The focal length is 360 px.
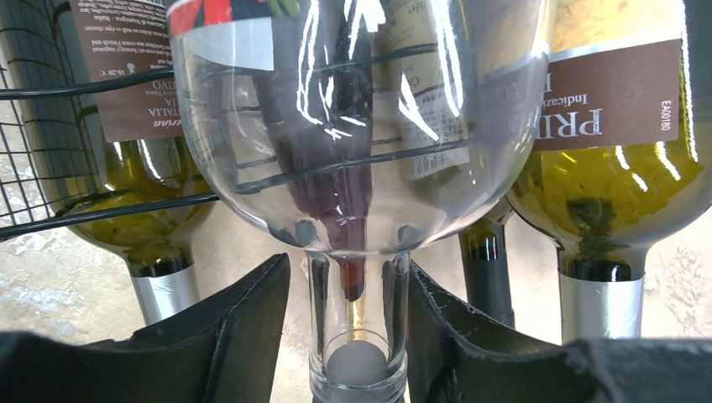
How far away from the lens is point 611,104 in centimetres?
10.2

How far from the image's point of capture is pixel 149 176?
155mm

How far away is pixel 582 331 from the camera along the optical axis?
0.475 ft

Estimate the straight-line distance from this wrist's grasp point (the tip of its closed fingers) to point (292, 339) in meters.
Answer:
0.14

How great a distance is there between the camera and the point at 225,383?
3.08 inches

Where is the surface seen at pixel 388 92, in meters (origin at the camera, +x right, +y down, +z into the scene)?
(0.006, -0.023, 0.077)

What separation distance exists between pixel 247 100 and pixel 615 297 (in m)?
0.14

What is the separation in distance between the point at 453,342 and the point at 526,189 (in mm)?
84

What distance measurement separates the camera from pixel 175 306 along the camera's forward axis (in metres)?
0.18

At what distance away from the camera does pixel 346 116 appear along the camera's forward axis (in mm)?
79

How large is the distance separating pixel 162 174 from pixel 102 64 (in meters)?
0.05

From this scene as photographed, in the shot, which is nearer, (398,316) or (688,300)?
(398,316)

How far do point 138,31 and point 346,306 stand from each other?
134 mm

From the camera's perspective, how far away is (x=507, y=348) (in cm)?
6.1

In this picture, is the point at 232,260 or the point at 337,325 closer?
the point at 337,325

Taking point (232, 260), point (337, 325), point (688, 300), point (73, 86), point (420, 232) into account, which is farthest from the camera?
point (688, 300)

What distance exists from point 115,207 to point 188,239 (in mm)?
37

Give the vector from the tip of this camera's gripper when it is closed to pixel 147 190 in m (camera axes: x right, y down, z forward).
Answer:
(-0.085, -0.030, 0.008)

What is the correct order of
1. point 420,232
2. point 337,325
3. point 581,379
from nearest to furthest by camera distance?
point 581,379, point 420,232, point 337,325

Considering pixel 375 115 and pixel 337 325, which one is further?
pixel 337 325

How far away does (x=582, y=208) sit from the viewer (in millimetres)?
121

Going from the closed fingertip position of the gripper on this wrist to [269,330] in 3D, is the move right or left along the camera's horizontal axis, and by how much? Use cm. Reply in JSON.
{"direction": "left", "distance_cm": 2.2}

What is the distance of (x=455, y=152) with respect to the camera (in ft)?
0.28

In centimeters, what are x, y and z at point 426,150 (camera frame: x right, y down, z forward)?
(1.5, -1.2, 8.4)

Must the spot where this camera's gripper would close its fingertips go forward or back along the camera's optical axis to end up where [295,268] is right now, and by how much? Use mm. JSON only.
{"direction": "forward", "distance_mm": 106}

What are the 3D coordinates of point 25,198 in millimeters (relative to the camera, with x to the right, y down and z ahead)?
(-188, -3, 201)

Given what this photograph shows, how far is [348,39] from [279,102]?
0.81 inches
